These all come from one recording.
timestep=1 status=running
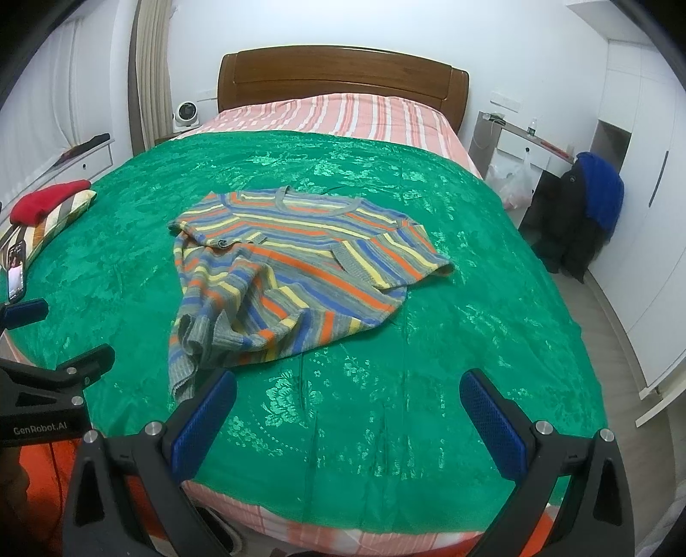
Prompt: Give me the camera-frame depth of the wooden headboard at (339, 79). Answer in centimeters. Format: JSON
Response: {"result_cm": 130.8}

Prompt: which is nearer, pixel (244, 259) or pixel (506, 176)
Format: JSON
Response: {"result": "pixel (244, 259)"}

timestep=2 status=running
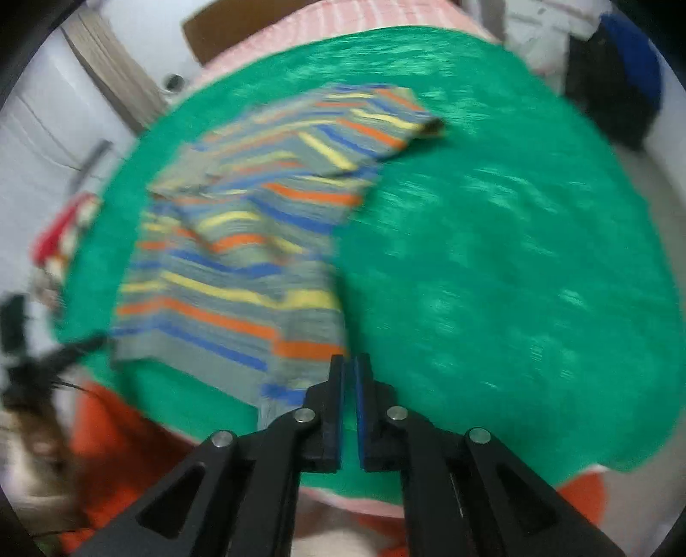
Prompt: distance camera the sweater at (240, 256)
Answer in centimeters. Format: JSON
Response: {"result_cm": 20.6}

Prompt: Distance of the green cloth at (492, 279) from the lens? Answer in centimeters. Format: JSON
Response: {"result_cm": 15.6}

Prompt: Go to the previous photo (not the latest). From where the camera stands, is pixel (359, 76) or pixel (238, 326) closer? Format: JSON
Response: {"result": "pixel (238, 326)"}

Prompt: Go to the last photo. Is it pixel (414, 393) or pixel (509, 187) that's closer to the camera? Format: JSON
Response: {"result": "pixel (414, 393)"}

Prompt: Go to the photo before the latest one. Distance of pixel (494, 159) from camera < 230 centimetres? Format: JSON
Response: {"result": true}

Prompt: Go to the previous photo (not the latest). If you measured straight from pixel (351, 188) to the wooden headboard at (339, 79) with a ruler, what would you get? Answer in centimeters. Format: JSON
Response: {"result_cm": 138.8}

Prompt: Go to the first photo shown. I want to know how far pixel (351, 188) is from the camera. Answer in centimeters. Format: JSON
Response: {"result_cm": 55.6}

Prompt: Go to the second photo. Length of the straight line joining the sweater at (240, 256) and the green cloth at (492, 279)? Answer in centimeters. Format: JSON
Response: {"result_cm": 19.3}

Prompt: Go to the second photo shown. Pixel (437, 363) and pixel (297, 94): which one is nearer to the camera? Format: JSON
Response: {"result": "pixel (437, 363)"}

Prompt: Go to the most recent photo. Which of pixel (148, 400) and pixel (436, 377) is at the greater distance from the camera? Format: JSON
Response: {"result": "pixel (148, 400)"}

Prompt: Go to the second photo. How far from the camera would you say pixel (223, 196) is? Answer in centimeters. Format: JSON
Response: {"result_cm": 25.5}

